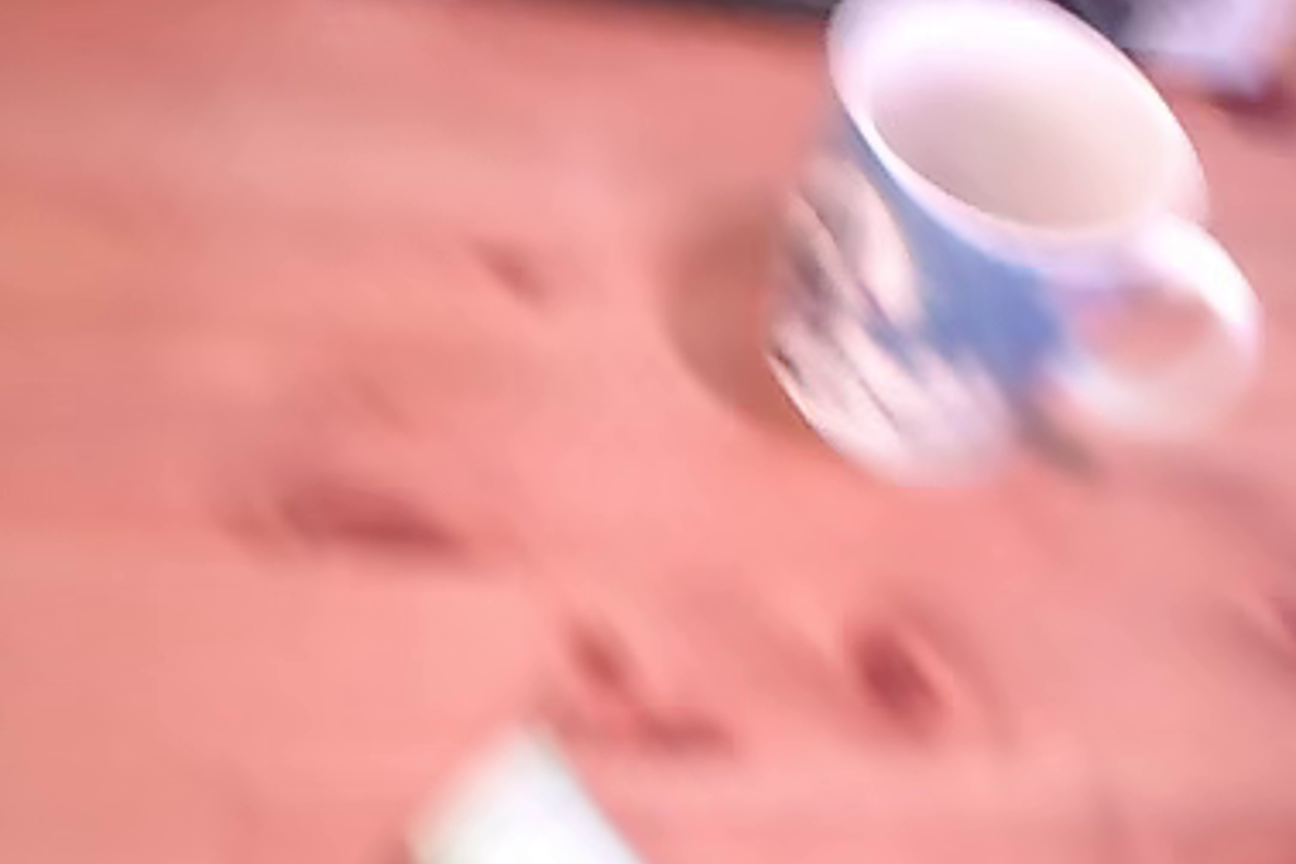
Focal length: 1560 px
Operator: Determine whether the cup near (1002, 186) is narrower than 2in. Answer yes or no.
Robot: no
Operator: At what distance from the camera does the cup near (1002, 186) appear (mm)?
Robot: 391
